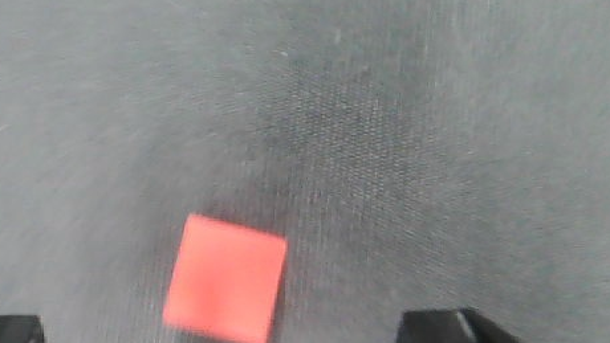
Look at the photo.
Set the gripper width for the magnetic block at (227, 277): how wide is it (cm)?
3.6 cm.
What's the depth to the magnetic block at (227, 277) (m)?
0.224 m.
